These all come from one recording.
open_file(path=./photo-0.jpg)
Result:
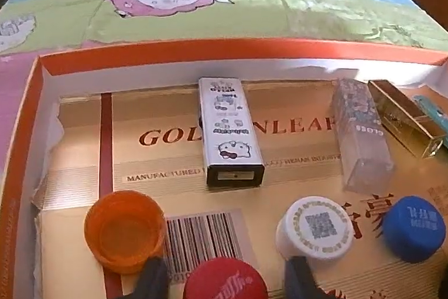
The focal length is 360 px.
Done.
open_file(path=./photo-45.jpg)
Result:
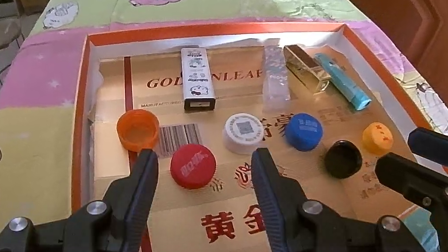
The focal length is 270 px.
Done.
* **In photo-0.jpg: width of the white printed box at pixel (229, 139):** 1 inch
